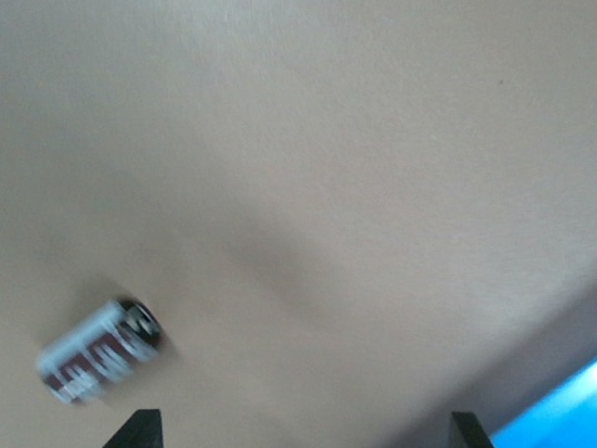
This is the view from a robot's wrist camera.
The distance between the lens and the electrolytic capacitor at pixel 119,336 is 21.0 centimeters.
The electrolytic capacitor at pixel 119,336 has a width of 3.1 centimeters.
